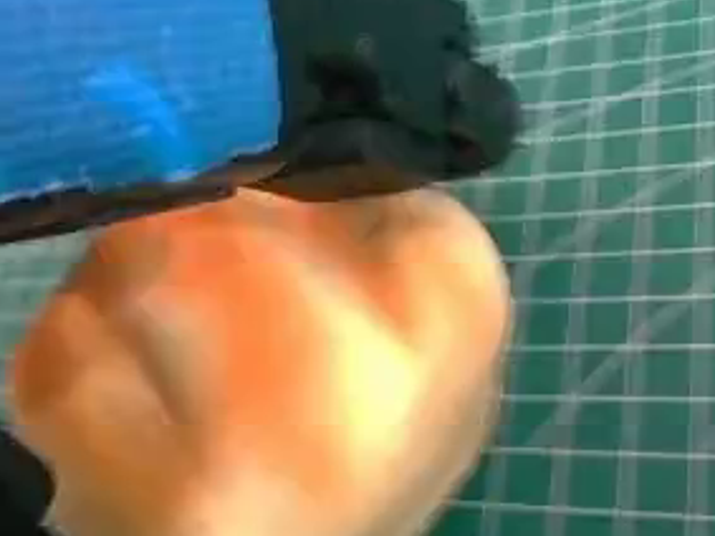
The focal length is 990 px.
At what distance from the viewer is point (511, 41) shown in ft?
0.765

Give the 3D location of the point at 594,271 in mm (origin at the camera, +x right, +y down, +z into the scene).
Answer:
(42, 1, 184)

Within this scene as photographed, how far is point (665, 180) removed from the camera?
193mm

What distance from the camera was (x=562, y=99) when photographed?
0.216m

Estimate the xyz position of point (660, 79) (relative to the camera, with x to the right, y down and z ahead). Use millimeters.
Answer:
(60, -37, 210)

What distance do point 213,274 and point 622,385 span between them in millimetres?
75

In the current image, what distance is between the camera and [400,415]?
131 millimetres

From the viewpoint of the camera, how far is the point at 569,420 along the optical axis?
0.543 ft

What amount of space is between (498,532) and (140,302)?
0.225 ft

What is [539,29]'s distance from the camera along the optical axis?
234 mm

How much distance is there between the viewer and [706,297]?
0.173 meters

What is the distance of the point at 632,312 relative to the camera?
0.176m

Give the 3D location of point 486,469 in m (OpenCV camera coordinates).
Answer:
(0.021, 0.033, 0.164)

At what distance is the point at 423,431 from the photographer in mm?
134

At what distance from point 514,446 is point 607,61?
9.4cm

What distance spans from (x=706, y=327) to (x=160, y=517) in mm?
97

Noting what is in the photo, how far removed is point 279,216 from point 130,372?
0.095 ft
